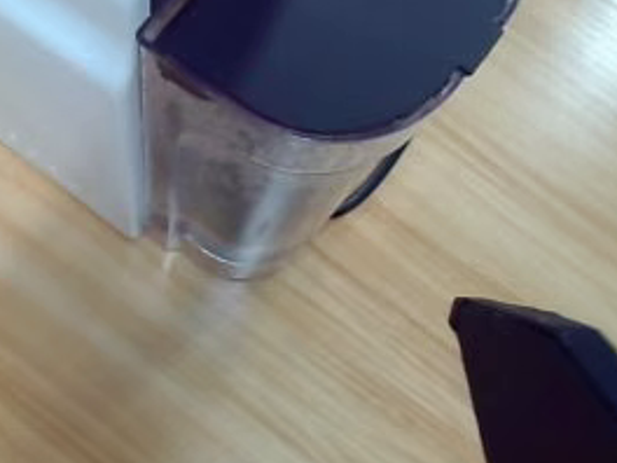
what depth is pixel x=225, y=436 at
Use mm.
313 mm

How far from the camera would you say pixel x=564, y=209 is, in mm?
384 mm

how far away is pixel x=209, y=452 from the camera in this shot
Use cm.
30.9 cm

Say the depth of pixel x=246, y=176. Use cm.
21.1 cm

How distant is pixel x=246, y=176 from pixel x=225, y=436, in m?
0.152 m

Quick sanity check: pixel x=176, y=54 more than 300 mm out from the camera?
nope

